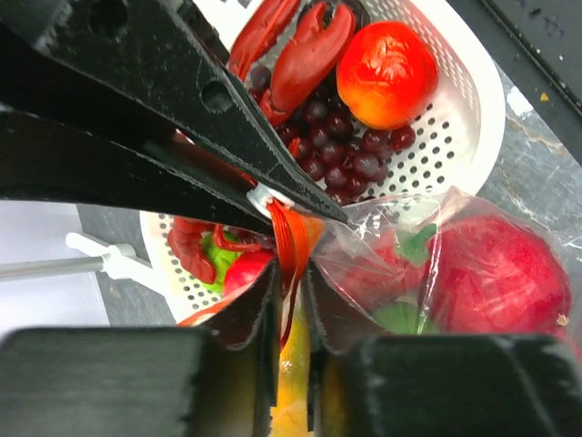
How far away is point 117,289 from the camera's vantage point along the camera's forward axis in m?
0.634

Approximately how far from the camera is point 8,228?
64.1 cm

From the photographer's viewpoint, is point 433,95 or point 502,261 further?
point 433,95

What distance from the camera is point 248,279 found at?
32.8cm

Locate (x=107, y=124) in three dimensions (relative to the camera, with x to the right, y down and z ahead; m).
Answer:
(-0.045, -0.023, 0.085)

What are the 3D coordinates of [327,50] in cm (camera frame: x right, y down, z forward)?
(2.3, -12.2, 25.5)

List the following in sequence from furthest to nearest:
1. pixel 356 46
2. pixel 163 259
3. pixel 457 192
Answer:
pixel 163 259, pixel 356 46, pixel 457 192

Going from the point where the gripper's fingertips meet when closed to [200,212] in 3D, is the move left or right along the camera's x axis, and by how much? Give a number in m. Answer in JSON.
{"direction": "left", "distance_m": 0.028}

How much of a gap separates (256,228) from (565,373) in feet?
0.336

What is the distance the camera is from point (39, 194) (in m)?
0.077

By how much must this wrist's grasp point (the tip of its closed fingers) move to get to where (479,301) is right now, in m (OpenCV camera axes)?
(0.084, 0.018, 0.010)

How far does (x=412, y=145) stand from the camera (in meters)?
0.302

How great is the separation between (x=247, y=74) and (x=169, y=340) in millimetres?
286

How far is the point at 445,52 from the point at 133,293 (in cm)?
57.5

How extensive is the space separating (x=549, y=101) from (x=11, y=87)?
304mm

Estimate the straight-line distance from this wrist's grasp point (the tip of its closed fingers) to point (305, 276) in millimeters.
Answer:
22

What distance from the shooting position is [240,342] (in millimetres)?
67

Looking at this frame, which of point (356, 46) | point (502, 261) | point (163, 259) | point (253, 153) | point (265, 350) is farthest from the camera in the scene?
point (163, 259)

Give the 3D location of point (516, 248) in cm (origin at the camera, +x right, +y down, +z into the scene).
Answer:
(10.4, 1.4, 16.6)

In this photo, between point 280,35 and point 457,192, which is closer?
point 457,192

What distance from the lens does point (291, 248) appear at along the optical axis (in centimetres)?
12.4

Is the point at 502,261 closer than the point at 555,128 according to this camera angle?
Yes

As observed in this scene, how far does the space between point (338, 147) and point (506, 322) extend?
0.183m

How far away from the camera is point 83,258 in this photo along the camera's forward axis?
546 mm

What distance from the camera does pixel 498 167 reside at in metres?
0.269

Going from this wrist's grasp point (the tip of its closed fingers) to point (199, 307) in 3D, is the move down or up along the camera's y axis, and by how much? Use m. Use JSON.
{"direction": "down", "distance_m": 0.077}

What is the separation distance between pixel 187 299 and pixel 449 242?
0.303 meters
